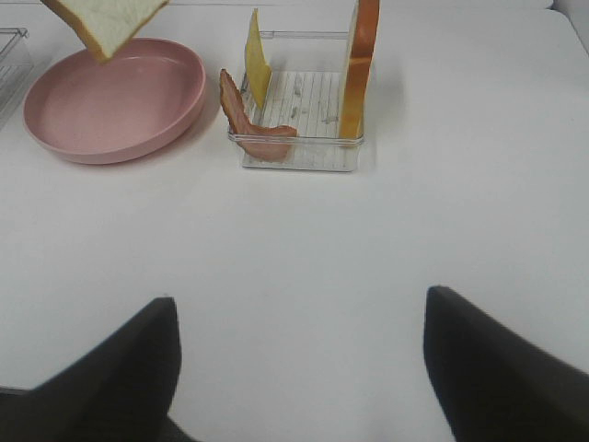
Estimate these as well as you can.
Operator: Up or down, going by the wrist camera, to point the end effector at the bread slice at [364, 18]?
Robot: up
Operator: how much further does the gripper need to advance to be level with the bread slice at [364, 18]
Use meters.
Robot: 0.344 meters
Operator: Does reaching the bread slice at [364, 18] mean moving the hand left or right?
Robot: right
